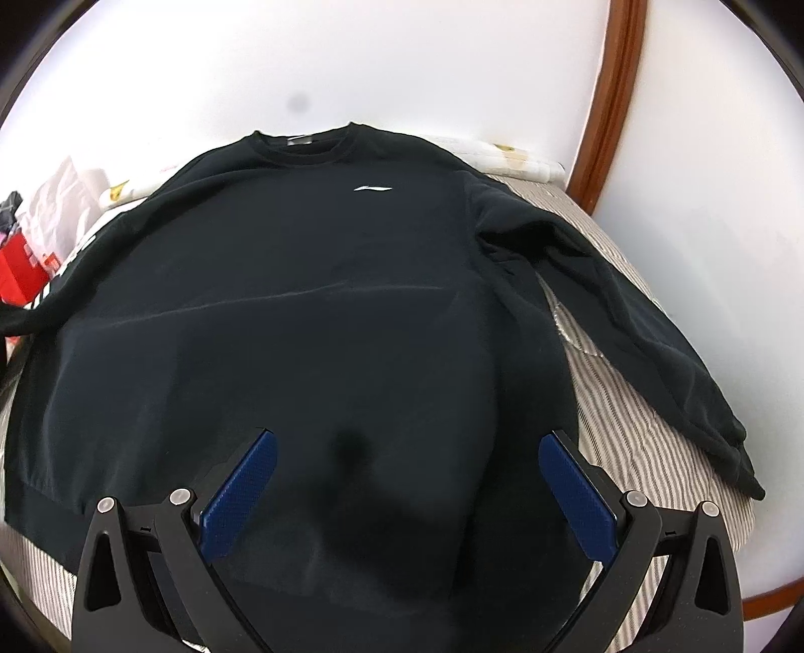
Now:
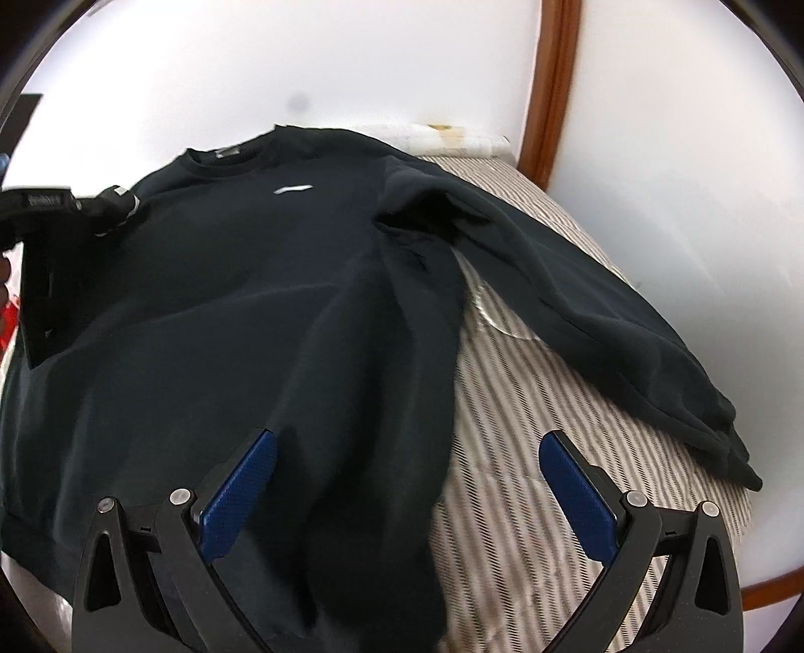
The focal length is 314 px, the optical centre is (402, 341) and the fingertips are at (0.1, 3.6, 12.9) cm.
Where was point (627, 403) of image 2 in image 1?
[668, 415]
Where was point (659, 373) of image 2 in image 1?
[692, 392]
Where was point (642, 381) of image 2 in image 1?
[681, 397]
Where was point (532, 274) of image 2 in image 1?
[613, 302]
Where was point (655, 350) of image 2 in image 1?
[691, 372]
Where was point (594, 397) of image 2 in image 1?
[644, 408]
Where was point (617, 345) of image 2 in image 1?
[666, 367]
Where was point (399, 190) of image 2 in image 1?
[507, 213]
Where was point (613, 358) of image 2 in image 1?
[662, 377]
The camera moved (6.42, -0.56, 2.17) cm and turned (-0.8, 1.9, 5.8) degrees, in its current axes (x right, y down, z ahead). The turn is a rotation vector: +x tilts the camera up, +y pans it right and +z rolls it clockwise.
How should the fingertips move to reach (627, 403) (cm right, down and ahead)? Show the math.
Same point in image 1: (668, 415)
Lens distortion: too large to triangulate
Depth by eye ~ 16.5 cm
Right of the camera ~ 15.0 cm
Down from the camera ~ 4.1 cm
From the fingertips = (right, down, depth) - fingertips = (15.0, 4.1, 16.5) - (0.1, 3.6, 12.9) = (14.9, 0.5, 3.6) cm
Would closing now pinch that exact spot? no
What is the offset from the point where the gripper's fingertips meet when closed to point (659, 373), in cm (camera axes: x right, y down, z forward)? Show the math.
Same point in image 1: (692, 392)
Lens distortion: too large to triangulate
Depth by eye ~ 15.6 cm
Right of the camera ~ 17.3 cm
Down from the camera ~ 2.2 cm
From the fingertips = (right, down, depth) - fingertips = (17.3, 2.2, 15.6) - (0.1, 3.6, 12.9) = (17.2, -1.4, 2.7) cm
Would closing now pinch that exact spot? no
